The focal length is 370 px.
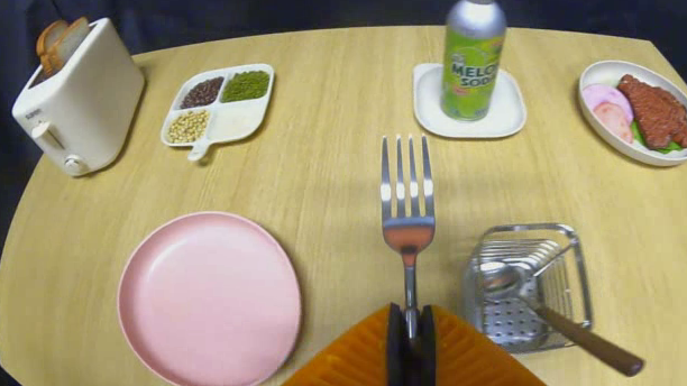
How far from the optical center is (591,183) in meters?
0.33

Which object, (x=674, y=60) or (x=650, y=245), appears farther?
(x=674, y=60)

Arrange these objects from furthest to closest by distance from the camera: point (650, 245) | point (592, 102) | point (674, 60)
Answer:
point (674, 60) > point (592, 102) > point (650, 245)

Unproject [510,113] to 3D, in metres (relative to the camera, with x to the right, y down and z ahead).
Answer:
(0.202, -0.110, 0.407)

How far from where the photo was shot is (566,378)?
9.20 inches

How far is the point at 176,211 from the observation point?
0.41 meters

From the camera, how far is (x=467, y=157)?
1.276 feet

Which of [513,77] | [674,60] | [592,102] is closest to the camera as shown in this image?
[592,102]

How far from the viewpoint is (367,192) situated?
1.272 feet

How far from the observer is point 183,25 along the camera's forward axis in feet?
2.41

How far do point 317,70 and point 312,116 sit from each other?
114 millimetres

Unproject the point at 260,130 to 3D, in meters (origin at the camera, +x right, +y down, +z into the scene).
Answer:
(-0.110, -0.090, 0.469)

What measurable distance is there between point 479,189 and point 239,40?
542 mm

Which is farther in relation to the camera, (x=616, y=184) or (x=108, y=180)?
(x=108, y=180)

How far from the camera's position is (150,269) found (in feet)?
1.17

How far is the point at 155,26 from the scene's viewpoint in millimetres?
750

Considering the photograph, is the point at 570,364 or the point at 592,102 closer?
the point at 570,364

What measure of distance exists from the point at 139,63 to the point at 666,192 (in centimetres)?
93.0

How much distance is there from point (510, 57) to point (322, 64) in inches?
11.40

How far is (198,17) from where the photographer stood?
2.316ft

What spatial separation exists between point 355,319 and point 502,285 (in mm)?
132

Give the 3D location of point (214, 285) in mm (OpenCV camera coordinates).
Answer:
(-132, 107, 345)

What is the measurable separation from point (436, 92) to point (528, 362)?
37.9 cm
